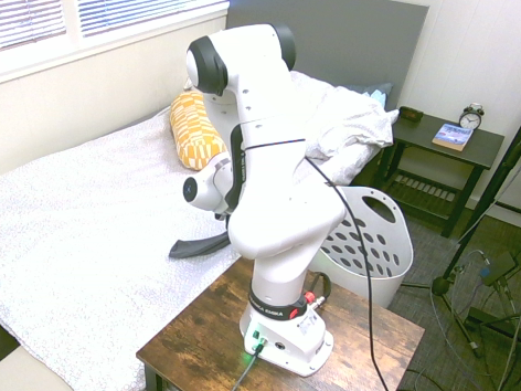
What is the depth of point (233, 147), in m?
1.011
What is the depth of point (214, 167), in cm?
116.6
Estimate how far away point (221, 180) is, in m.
1.146
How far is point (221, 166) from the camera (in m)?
1.156
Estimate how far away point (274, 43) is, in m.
0.804
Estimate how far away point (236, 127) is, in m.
0.992
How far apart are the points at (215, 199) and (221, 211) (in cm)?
6.1
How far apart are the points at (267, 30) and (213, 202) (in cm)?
49.7
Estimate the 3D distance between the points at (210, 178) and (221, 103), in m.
0.254
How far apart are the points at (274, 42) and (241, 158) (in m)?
0.290
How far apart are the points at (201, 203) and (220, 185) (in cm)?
7.6
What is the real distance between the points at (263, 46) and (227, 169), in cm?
38.8
